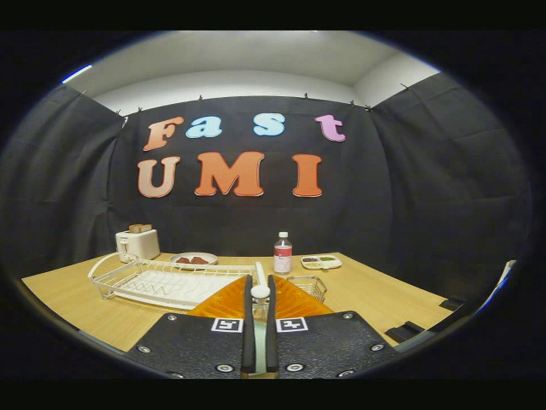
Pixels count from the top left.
What's the as-the-crow-flies distance from the bottle at (282,255) to the wooden tabletop at (375,290) (meters)? Just the number. -> 0.334
Not the pixel distance, the real one: how far is the white dish rack at (158,281) from the orange plate at (221,305) (meters)? Just the number. -> 0.533
Guess how far the orange plate at (221,305) is from the lens. Answer in meters. Just the number. -> 0.084
The surface at (347,178) and the toaster at (137,244): distance (meters)? Just the number. -> 1.067
Along the viewing direction, how far away is the white dish rack at (158,281) (meters)? Just the number. -> 0.452
How far does the toaster at (137,244) lie from the point of view of this shot (meters)? Just the number. -> 0.562
